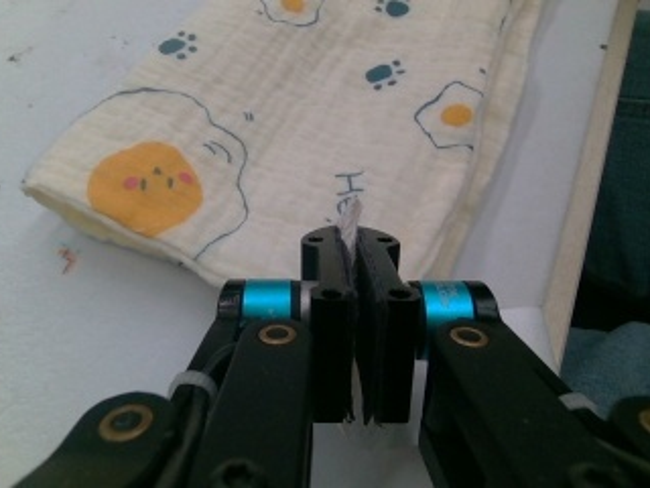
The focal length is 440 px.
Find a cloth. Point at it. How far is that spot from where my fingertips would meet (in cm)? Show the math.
Where the fingertips would meet: pixel (340, 273), depth ≈ 11.4 cm
Cloth: pixel (303, 106), depth ≈ 17.6 cm
Forward = object depth - fingertip depth = 17.6 - 11.4 = 6.2 cm
Right of the fingertips ≈ -0.9 cm
Down from the fingertips ≈ -6.2 cm
Straight-line distance = √(forward² + right² + down²) = √(6.2² + (-0.9)² + (-6.2)²) = 8.8 cm
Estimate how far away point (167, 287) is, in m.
0.14
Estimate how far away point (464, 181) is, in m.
0.15
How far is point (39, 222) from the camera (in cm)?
16.5
